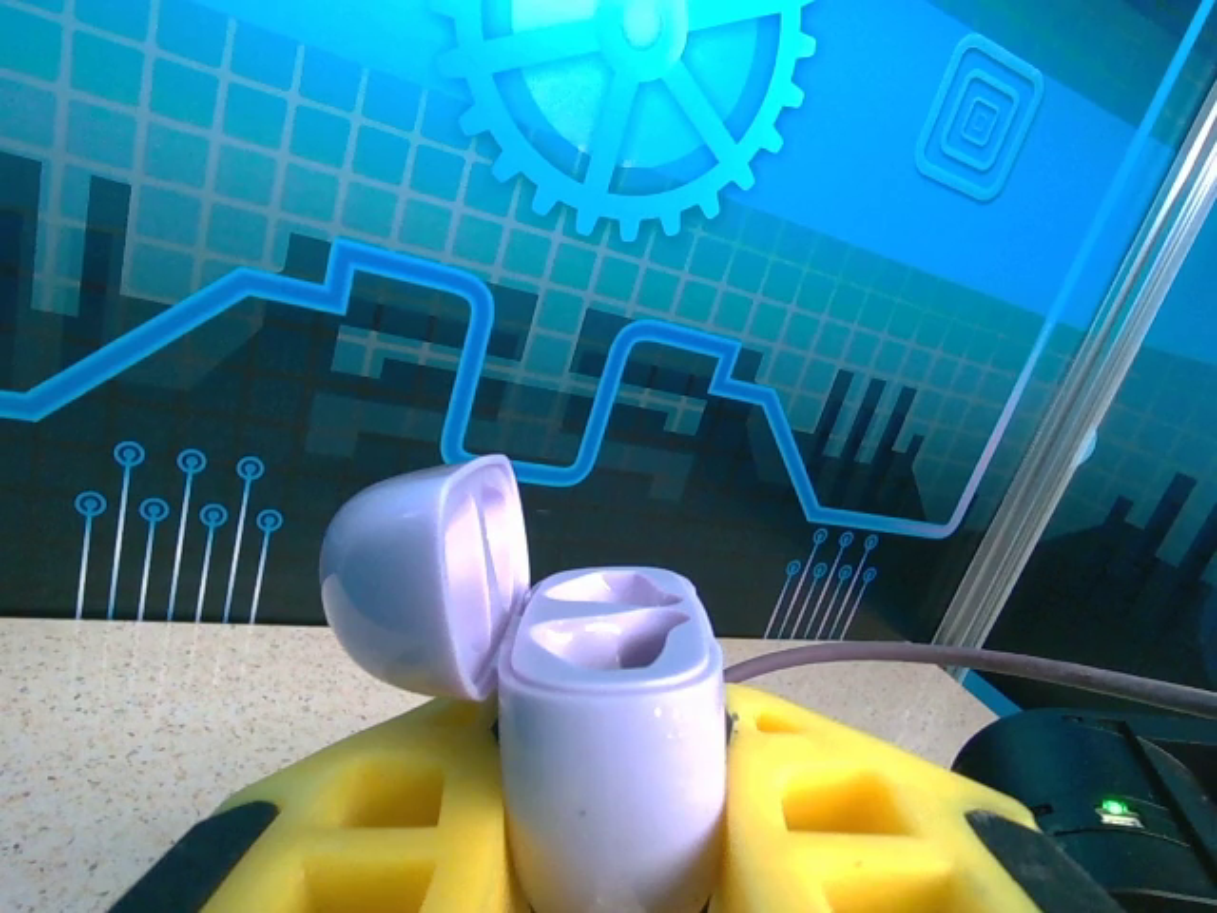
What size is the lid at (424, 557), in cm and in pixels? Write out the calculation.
Physical size ~ 2.1 cm
Endpoints: (424, 470), (424, 693)
Size in the image = 693 - 470 = 223 px
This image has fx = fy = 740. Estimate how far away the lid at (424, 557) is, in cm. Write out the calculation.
Depth = focal length * physical size / size in the image = 740 * 2.1 / 223 = 7.0 cm
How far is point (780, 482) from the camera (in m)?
0.72
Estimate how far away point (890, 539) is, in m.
0.81
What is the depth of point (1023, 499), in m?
0.84
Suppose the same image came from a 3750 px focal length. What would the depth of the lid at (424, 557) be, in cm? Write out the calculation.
Depth = focal length * physical size / size in the image = 3750 * 2.1 / 223 = 35.3 cm
